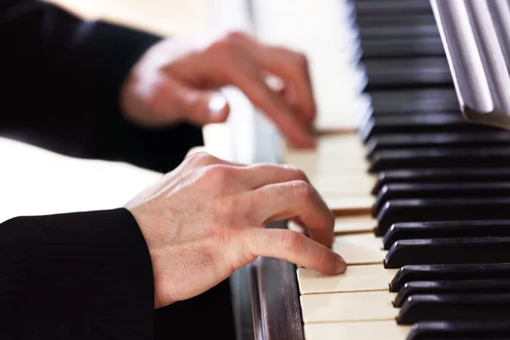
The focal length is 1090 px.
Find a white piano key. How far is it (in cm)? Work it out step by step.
Location: (347, 307)
Opposite edges: (302, 308), (397, 308)
Apparent size = 397 - 302 = 95 px
Physical size ≈ 4.8 cm
Depth = focal length × physical size / apparent size = 1090 × 4.8 / 95 = 55.1 cm
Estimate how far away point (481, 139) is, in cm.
64.9
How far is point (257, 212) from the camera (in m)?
0.580
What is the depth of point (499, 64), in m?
0.568
